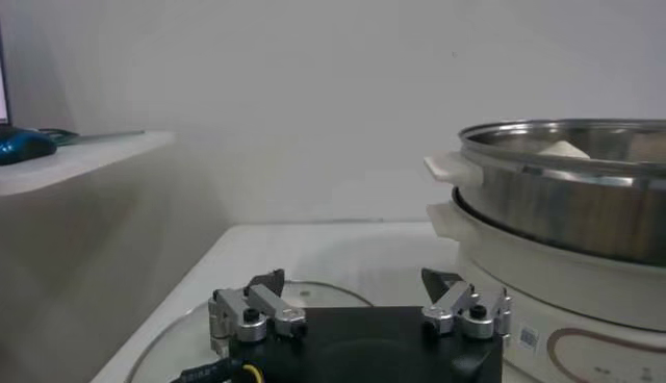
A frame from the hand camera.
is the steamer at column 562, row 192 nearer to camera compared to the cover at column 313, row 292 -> yes
